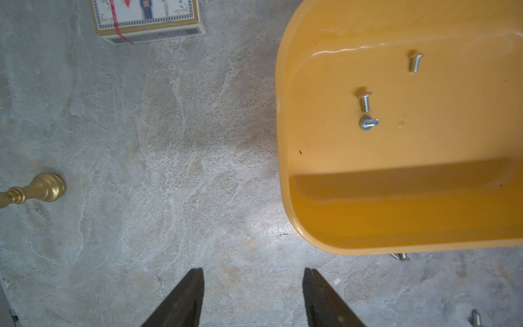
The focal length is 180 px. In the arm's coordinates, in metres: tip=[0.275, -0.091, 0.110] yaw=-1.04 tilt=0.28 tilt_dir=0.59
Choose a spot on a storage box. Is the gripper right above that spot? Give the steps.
Storage box: pixel (149, 19)
Going straight down, the gripper lands at: (256, 203)
Gap right in the picture ≈ -0.085 m
Gap up in the picture ≈ 0.152 m
Picture right, in the arm's axes = (cos(yaw), sin(yaw)) = (cos(-1.04), sin(-1.04)) = (0.506, -0.862)
Picture up, in the arm's axes = (-sin(yaw), cos(yaw)) = (0.862, 0.506)
Move = gap right · picture right + gap up · picture up = -0.085 · (0.506, -0.862) + 0.152 · (0.862, 0.506) = (0.088, 0.150) m
Goal = tip + move = (0.275, -0.091) + (0.088, 0.150) = (0.363, 0.059) m
Length of the move = √(0.088² + 0.150²) = 0.174 m
Lined up (within 0.02 m)? 0.174 ≥ 0.02, so no
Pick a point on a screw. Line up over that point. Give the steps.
Screw: pixel (416, 57)
Going straight down, the gripper lands at: (256, 203)
Gap right in the picture ≈ 0.136 m
Gap up in the picture ≈ 0.128 m
Picture right, in the arm's axes = (cos(yaw), sin(yaw)) = (cos(-1.04), sin(-1.04)) = (0.506, -0.862)
Picture up, in the arm's axes = (-sin(yaw), cos(yaw)) = (0.862, 0.506)
Move = gap right · picture right + gap up · picture up = 0.136 · (0.506, -0.862) + 0.128 · (0.862, 0.506) = (0.179, -0.052) m
Goal = tip + move = (0.275, -0.091) + (0.179, -0.052) = (0.454, -0.143) m
Length of the move = √(0.179² + (-0.052)²) = 0.186 m
Lined up before moving (within 0.02 m)? 0.186 ≥ 0.02, so no
